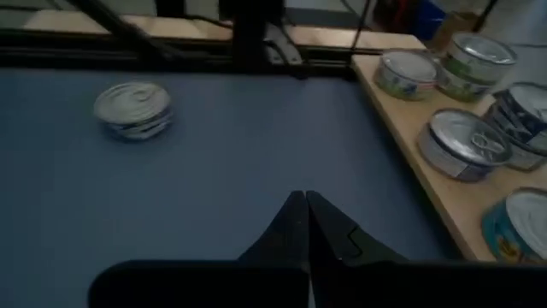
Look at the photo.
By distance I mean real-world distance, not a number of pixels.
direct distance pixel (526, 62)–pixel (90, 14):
3464 millimetres.
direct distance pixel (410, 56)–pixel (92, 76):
453 millimetres.
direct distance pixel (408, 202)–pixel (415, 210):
12 millimetres.
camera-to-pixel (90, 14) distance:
353 millimetres.
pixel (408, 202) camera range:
321 millimetres.
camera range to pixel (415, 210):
314 millimetres.
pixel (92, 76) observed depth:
390 millimetres.
